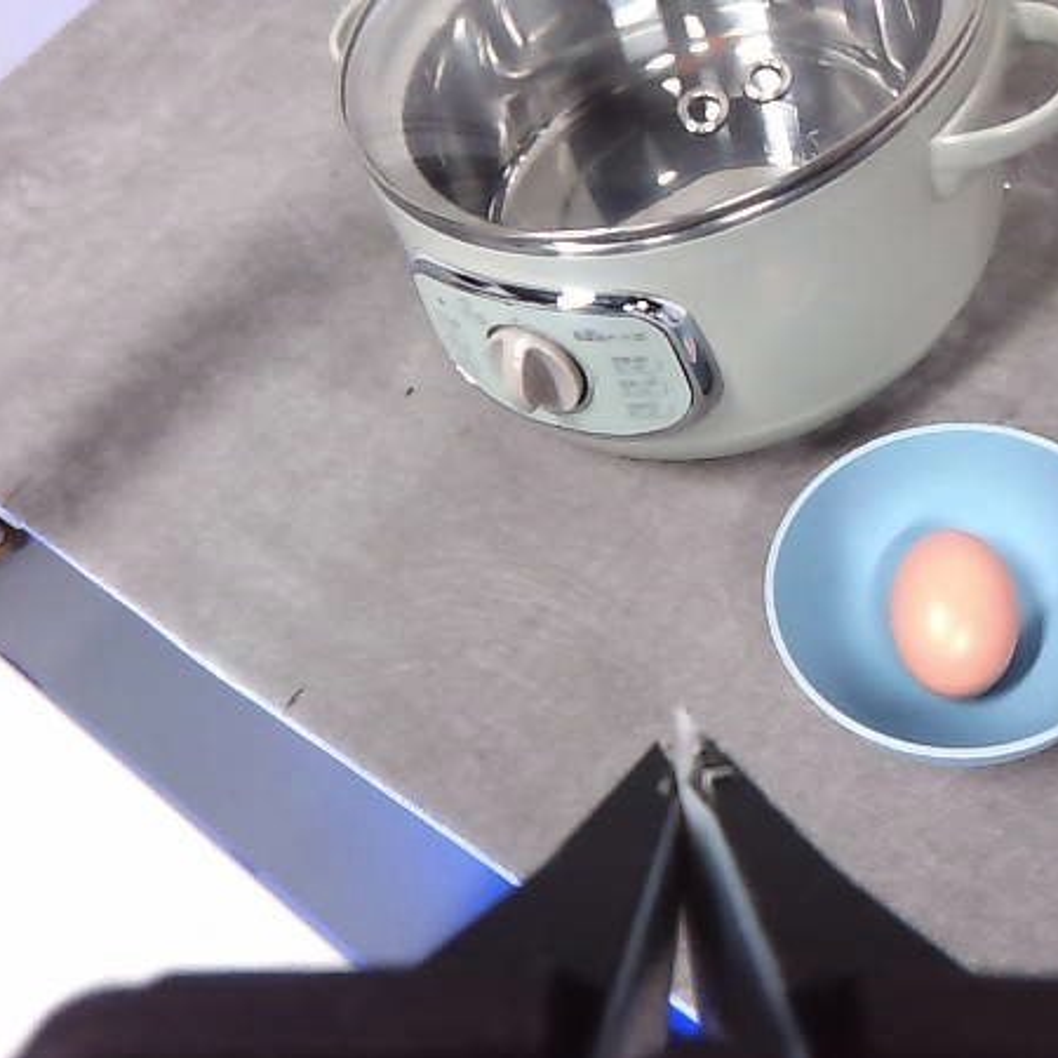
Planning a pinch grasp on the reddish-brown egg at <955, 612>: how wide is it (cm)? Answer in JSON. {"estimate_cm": 4.1}
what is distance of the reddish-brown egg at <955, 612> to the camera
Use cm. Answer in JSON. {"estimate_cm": 35.1}
